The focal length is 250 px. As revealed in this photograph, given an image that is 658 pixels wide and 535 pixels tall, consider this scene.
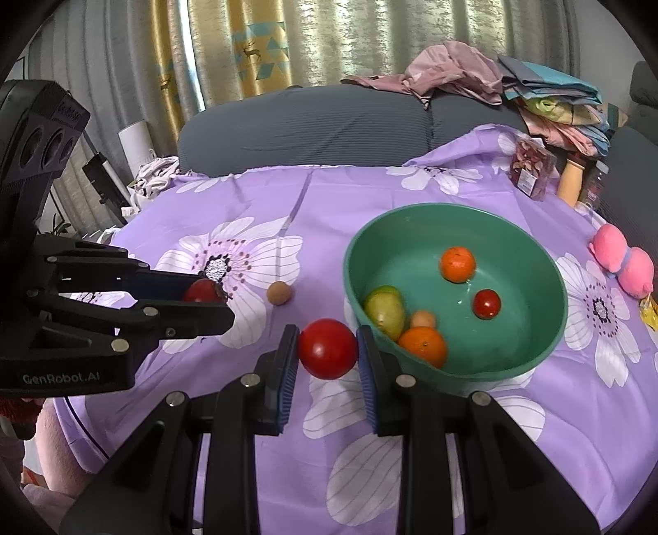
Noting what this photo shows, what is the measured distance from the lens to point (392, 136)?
1.774 ft

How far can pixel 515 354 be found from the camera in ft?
0.577

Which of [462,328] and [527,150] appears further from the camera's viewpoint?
[527,150]

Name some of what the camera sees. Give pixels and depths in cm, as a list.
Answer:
- green pear (385, 312): 19.5 cm
- round red tomato (328, 349): 10.4 cm
- small red tomato (486, 303): 21.3 cm
- green bowl (535, 264): 19.1 cm

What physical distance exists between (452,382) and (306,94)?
2.268 feet

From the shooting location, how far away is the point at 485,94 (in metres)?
0.418

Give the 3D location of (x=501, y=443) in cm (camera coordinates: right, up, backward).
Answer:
(4.8, -4.9, -4.6)

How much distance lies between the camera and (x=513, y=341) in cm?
19.1

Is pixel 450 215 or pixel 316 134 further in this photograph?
pixel 316 134

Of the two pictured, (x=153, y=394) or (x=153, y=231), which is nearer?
(x=153, y=394)

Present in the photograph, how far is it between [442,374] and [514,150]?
1.937 feet

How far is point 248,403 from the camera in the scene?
2.71 inches

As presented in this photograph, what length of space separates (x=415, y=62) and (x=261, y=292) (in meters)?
0.658

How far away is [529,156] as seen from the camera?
38.1 cm

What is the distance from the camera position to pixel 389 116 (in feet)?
1.707

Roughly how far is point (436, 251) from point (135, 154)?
4.361ft

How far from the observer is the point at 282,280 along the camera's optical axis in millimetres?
287

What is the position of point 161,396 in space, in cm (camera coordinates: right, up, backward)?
(-16.6, -12.4, -18.5)
